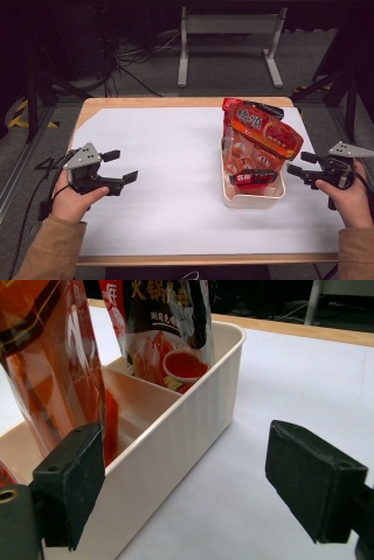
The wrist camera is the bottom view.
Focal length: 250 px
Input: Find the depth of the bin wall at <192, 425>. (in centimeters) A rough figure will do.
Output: The estimated depth of the bin wall at <192, 425> from the camera is 18 cm.
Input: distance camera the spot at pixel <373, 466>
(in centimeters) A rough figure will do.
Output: Relative to the camera, the spot at pixel <373, 466> sits at a depth of 21 cm.
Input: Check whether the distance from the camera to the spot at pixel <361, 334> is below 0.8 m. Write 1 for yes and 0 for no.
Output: 1
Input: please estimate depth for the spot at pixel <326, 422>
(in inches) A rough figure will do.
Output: The depth of the spot at pixel <326, 422> is 10 in.
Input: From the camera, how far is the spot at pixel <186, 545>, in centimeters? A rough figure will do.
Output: The spot at pixel <186, 545> is at a depth of 18 cm.
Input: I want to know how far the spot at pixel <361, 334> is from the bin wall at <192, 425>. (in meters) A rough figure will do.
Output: The distance from the spot at pixel <361, 334> to the bin wall at <192, 425> is 0.35 m.
